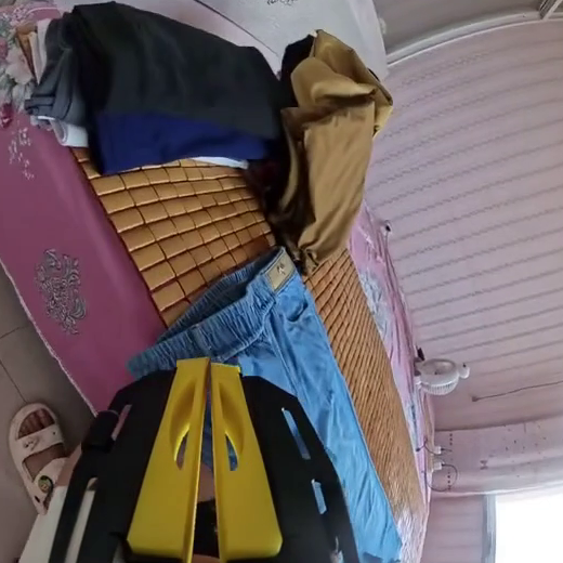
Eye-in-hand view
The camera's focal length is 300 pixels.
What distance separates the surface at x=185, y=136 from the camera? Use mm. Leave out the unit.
368
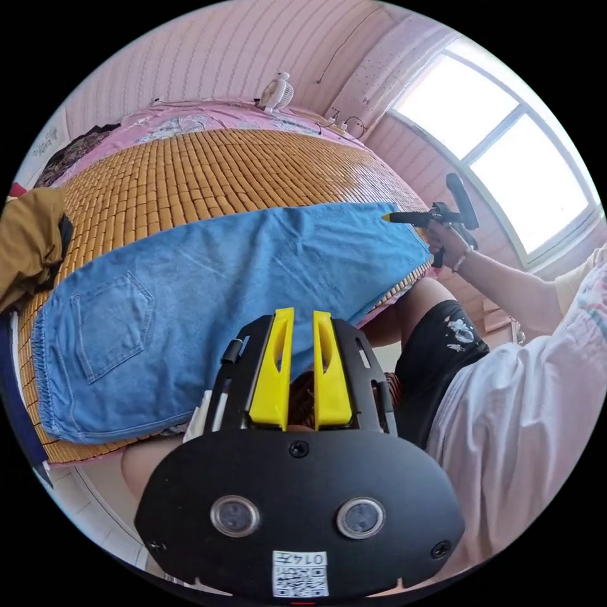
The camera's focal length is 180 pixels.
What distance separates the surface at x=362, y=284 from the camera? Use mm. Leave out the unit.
366
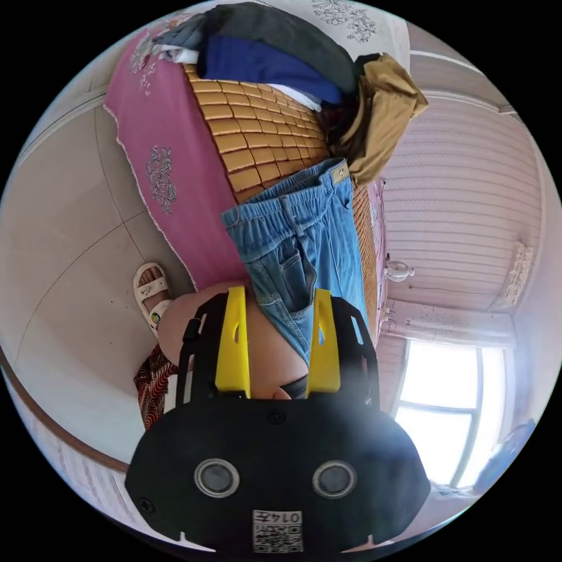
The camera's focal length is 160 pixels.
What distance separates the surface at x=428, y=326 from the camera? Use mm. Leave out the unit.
1821
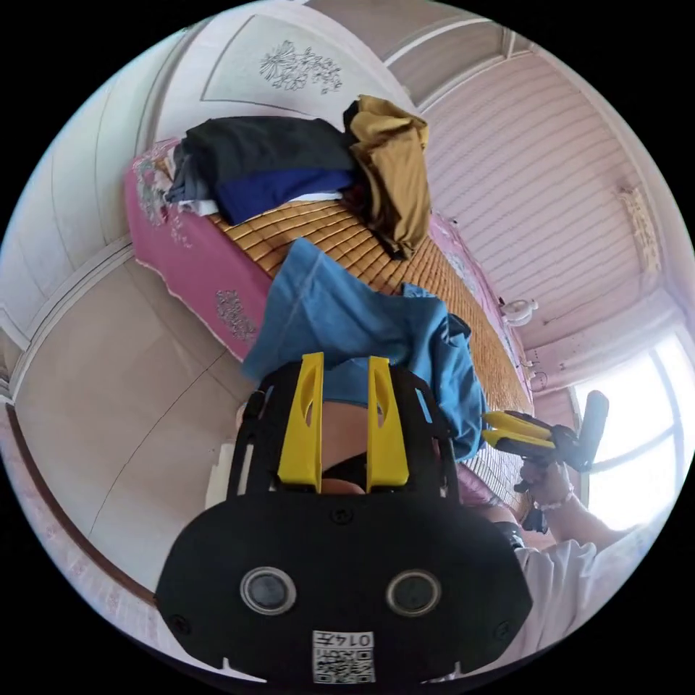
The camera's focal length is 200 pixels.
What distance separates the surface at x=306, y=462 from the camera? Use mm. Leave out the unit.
64
